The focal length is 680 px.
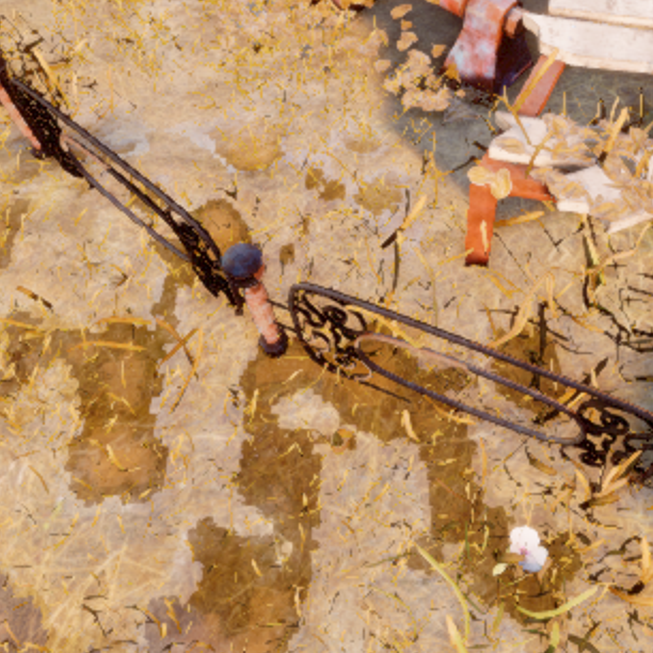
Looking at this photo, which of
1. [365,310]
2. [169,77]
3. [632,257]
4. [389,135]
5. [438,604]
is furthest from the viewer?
[169,77]

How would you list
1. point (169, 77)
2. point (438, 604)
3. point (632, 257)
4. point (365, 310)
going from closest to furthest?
point (365, 310) → point (438, 604) → point (632, 257) → point (169, 77)

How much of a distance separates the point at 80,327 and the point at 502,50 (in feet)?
9.17

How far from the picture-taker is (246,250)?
9.30 feet

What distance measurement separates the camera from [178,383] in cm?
350

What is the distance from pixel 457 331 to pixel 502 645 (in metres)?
1.35

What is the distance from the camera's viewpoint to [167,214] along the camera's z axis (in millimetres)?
3207

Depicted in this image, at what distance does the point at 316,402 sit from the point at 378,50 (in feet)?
8.27

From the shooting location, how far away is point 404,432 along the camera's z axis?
3.27 metres

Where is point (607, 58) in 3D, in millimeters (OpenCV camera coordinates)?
(1442, -1378, 3167)

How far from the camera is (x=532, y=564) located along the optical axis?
103 inches

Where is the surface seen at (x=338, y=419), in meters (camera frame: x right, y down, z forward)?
(0.08, 0.40, 3.34)

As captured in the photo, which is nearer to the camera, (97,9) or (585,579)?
(585,579)

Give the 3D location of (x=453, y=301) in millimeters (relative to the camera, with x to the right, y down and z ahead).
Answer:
(669, -140, 3522)

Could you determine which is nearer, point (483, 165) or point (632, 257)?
point (483, 165)

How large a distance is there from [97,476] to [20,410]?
19.6 inches

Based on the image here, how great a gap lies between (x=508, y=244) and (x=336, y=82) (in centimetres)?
168

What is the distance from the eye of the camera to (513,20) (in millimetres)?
3615

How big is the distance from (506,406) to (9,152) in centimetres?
316

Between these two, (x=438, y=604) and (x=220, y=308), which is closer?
(x=438, y=604)

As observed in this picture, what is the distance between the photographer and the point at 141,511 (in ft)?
10.6

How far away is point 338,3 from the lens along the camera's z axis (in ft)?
15.1

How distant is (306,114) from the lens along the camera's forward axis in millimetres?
4262
